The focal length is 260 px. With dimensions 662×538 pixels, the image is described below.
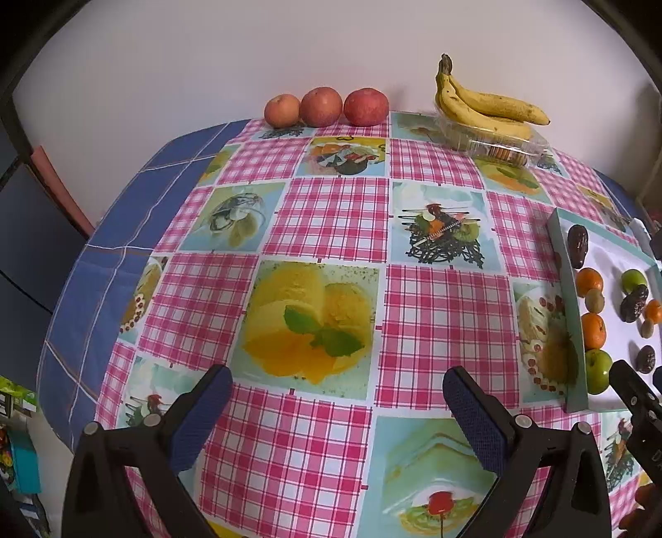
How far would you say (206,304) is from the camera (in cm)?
22.3

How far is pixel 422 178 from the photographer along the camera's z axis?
0.904 feet

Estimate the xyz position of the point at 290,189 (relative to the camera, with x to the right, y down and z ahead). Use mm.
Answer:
(-55, -125, 292)

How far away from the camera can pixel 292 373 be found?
186 millimetres

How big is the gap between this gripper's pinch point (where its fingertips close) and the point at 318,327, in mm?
74

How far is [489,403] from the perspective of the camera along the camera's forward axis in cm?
7.1

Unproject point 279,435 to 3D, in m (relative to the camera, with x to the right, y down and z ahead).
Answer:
(-0.041, 0.106, 0.162)

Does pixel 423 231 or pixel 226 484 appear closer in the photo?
pixel 226 484

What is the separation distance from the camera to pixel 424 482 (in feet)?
0.440

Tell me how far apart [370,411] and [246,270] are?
0.170 meters

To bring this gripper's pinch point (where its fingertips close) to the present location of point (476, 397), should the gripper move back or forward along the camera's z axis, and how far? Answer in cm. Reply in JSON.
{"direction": "back", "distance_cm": 5.4}

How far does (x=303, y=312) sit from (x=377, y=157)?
23.4 cm

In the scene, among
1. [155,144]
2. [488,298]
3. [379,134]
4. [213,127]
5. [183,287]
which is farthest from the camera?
[155,144]

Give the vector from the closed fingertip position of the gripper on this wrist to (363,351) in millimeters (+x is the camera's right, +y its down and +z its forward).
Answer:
(22, 11, 59)

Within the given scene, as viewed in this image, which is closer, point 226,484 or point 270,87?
point 226,484

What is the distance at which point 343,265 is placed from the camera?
9.04 inches

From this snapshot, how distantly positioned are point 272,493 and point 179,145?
26.44 inches

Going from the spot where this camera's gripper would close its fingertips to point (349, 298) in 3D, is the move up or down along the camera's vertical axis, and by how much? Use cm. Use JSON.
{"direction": "up", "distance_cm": 2.9}

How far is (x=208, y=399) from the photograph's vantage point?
3.20 inches

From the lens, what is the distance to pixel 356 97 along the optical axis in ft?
1.076

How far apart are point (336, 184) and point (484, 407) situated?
277 mm

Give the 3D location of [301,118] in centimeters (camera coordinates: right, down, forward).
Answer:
(-6.5, -33.0, 40.4)

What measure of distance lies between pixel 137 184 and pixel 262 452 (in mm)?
567

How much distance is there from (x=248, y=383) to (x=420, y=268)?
6.96 inches

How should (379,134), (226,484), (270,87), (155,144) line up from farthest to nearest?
(155,144) → (270,87) → (379,134) → (226,484)

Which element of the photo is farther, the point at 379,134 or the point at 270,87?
the point at 270,87

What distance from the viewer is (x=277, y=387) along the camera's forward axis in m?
0.181
